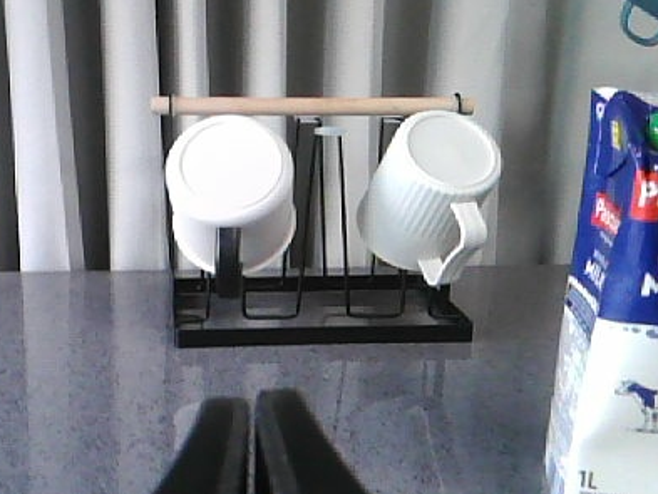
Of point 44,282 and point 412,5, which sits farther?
point 412,5

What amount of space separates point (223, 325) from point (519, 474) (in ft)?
0.844

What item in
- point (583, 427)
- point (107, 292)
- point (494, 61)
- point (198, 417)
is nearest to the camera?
point (198, 417)

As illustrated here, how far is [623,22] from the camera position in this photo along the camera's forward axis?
2.295 ft

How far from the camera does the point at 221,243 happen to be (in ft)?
1.752

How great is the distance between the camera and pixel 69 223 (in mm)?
753

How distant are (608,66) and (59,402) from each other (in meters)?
0.593

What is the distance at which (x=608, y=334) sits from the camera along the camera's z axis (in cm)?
35.3

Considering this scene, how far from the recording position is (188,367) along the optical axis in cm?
55.5

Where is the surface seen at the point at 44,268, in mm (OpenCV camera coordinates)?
(-269, 21, 761)

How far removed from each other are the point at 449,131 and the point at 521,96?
29.5 centimetres

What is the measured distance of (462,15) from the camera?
757mm

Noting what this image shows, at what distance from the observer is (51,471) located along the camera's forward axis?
42.4 cm

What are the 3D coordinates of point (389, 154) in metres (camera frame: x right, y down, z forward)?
(0.042, -0.064, 0.575)

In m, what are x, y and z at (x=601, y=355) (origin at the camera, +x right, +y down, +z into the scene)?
(0.114, 0.046, 0.357)

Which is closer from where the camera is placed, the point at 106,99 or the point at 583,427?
the point at 583,427

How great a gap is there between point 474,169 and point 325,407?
0.614 feet

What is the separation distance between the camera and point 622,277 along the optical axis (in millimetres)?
345

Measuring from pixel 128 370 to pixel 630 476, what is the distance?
1.043ft

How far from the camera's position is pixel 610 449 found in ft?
1.211

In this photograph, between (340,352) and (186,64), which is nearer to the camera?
(340,352)

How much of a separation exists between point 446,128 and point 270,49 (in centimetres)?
22.4

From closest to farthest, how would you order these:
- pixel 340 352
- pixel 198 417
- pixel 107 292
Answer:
pixel 198 417
pixel 340 352
pixel 107 292
